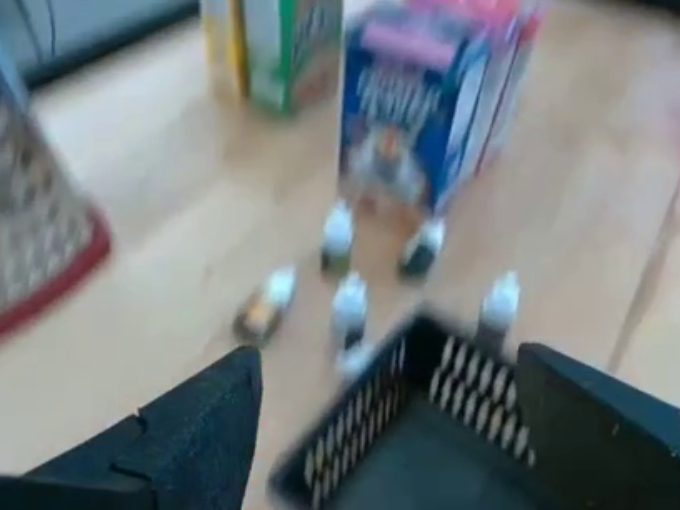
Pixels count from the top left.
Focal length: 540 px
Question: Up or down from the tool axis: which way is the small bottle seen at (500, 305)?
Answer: Down.

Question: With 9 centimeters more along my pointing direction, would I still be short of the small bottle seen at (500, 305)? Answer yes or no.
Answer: Yes.

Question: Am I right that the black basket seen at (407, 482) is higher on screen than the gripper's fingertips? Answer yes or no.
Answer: No.

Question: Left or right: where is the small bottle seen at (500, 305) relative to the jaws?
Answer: Right.

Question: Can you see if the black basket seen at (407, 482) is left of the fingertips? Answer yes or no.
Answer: No.

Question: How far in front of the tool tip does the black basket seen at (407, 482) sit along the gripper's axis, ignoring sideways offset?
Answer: 10.6 centimeters.

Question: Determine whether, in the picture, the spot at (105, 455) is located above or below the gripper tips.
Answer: Below.

